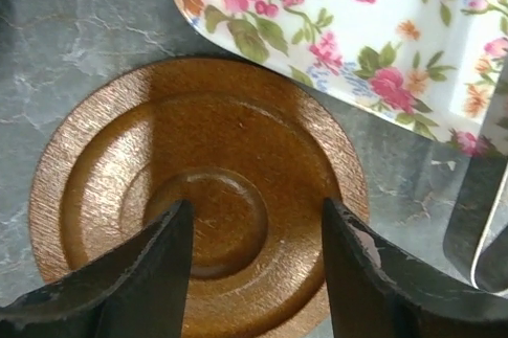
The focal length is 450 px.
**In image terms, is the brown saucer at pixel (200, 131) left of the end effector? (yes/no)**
yes

